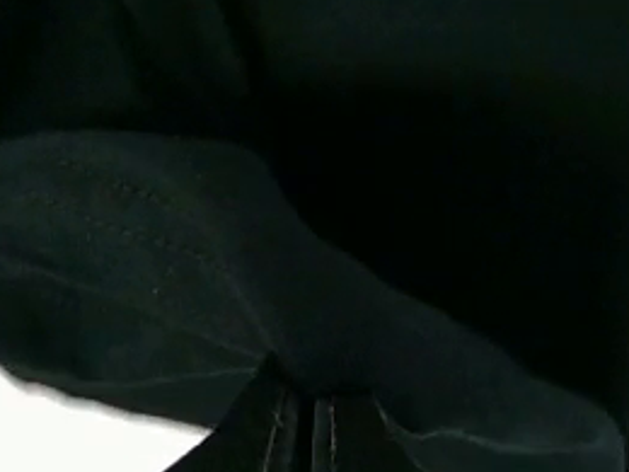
**Question:** From the spot at pixel (x=622, y=182), how far is the spot at pixel (x=110, y=151)? Give it in centimeters.
**Answer:** Roughly 14.7 centimeters.

**Question:** depth check: the spot at pixel (x=110, y=151) vs the spot at pixel (x=622, y=182), which is farther
**Answer:** The farther one is the spot at pixel (x=622, y=182).

**Question:** What depth does the camera see the spot at pixel (x=456, y=134) at? Give it in centimeters.
**Answer:** About 25.8 centimeters from the camera.

**Question:** Range to the spot at pixel (x=90, y=444)? Give it in centimeters.
**Answer:** The camera is 38.2 centimeters from the spot at pixel (x=90, y=444).

**Question:** quick check: the spot at pixel (x=533, y=192) or the spot at pixel (x=206, y=272) closer to cam?
**Answer:** the spot at pixel (x=206, y=272)

**Question:** the depth at the spot at pixel (x=218, y=257)? Give it in centimeters.
**Answer:** 14.6 centimeters from the camera.

**Question:** I'm wondering how far the spot at pixel (x=218, y=257) is from the spot at pixel (x=533, y=192). Give it in centimeters.
**Answer:** roughly 13.3 centimeters

**Question:** How far are the spot at pixel (x=90, y=444) and the spot at pixel (x=456, y=134) from each other? Give it in centimeters.
**Answer:** Looks like 21.0 centimeters.

